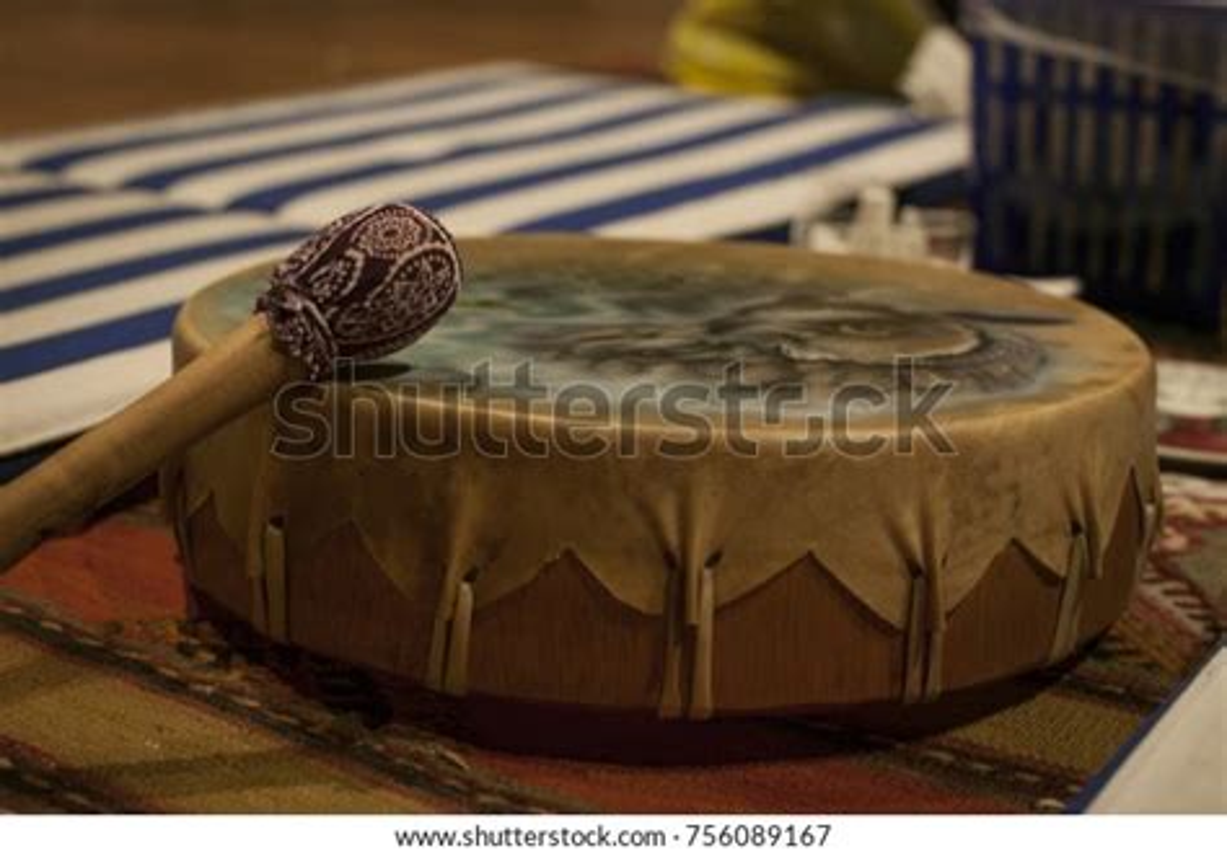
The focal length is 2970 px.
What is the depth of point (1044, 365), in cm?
129.0
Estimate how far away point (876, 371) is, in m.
1.27
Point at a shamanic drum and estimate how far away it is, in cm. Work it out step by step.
Location: (684, 479)
Endpoints: (172, 502), (1150, 464)
Apparent size = √((1150 - 172)² + (502 - 464)²) = 979 px
Physical size ≈ 40.0 cm
Distance = focal length · physical size / apparent size = 2970 · 40.0 / 979 = 121.3 cm
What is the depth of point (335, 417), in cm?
121.7
